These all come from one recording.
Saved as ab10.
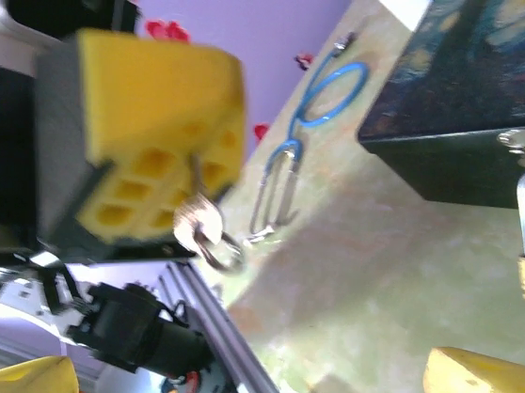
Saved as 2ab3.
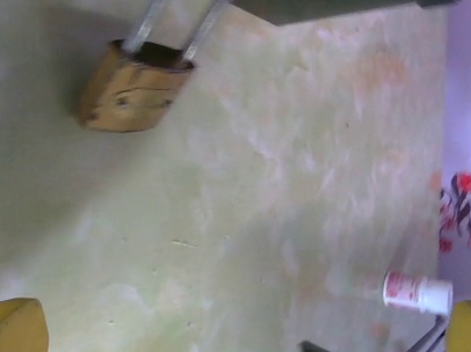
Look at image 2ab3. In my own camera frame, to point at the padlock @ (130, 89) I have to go up.
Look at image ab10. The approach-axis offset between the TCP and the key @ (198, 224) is 4.5 cm.
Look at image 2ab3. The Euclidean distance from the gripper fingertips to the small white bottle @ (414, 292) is 32.8 cm.
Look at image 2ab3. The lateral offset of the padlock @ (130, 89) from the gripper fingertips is 3.2 cm left.
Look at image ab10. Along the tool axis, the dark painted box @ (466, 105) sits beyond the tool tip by 14.3 cm.
